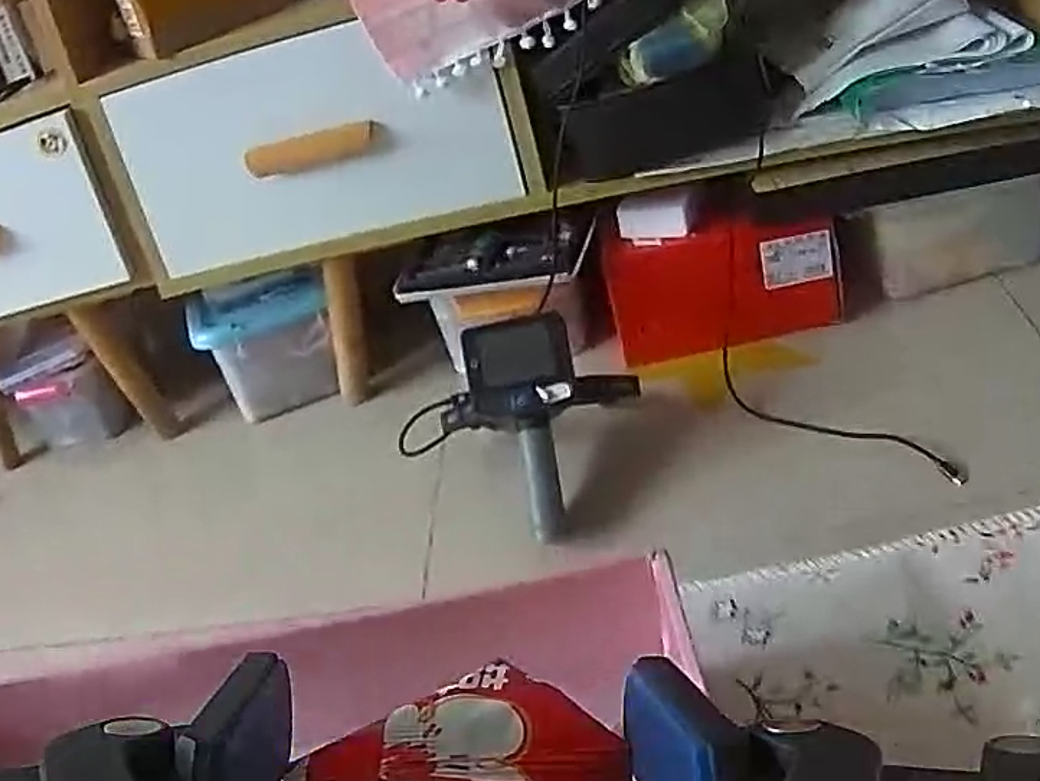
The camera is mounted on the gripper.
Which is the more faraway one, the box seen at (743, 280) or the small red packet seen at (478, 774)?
the box

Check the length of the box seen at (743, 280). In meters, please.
~0.225m

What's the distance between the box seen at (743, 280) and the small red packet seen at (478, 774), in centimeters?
~92.6cm

